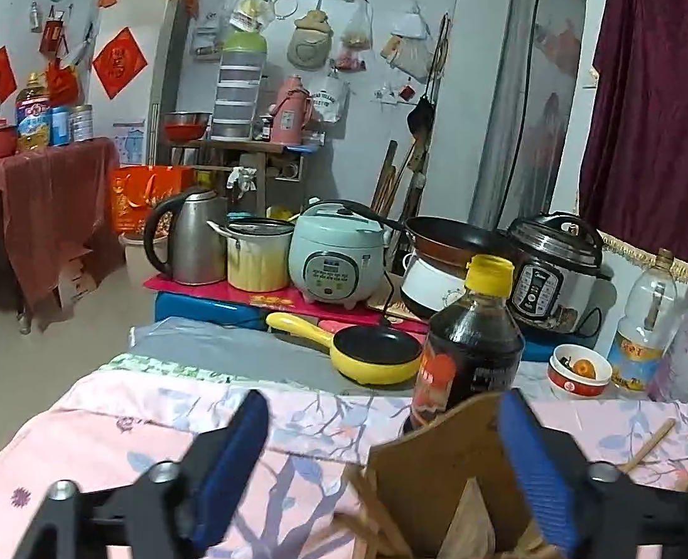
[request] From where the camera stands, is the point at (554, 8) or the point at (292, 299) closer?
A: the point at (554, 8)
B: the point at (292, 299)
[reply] B
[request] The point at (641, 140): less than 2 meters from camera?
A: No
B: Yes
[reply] B
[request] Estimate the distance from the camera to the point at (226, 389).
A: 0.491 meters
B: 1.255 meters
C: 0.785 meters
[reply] A
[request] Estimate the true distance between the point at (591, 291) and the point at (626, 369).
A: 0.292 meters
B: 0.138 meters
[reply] A
